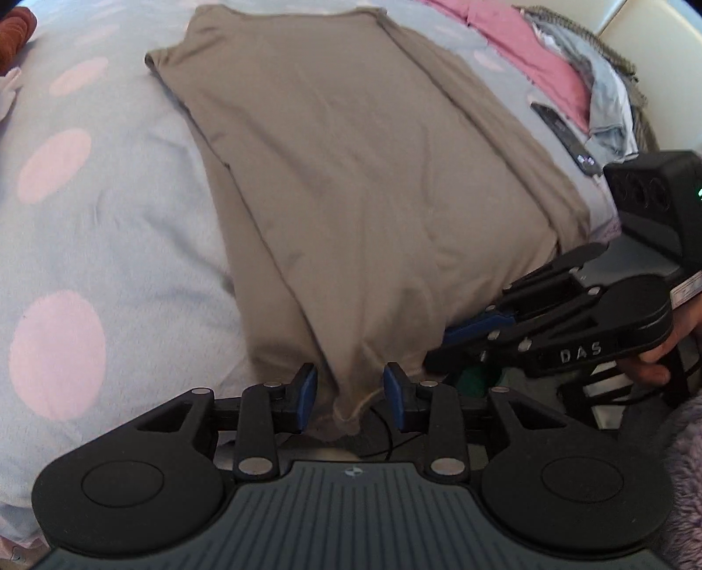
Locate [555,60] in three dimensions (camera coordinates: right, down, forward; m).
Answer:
(0.453, -0.526, 0.487)

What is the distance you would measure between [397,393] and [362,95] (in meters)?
0.266

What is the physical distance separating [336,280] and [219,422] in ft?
0.335

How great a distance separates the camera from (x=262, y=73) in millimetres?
240

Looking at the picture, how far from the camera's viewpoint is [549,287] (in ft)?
0.529

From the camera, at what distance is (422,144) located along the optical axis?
25.0cm

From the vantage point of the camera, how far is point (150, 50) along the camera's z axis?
0.223 m

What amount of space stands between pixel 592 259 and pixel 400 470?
0.168 m

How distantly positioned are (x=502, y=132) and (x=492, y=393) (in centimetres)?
32.4

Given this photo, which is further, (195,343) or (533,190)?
(533,190)

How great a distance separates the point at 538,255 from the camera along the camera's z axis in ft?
0.809

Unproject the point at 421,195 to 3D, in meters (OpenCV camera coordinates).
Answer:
(0.047, -0.069, 0.221)

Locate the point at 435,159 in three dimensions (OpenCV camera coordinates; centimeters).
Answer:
(6.6, -10.9, 24.5)

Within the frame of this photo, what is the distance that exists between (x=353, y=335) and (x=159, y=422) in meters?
0.108

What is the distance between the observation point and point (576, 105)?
1.563ft

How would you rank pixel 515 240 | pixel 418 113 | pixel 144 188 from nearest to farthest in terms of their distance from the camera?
pixel 144 188 → pixel 515 240 → pixel 418 113

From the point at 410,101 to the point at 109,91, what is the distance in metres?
0.289

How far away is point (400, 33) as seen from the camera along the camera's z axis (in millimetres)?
346

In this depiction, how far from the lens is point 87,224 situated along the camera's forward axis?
14.1 centimetres

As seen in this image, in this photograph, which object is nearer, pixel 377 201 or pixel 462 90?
pixel 377 201

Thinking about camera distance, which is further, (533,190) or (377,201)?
(533,190)

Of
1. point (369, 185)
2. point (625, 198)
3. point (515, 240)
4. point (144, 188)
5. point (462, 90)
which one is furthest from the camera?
point (462, 90)

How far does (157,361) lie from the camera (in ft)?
0.426
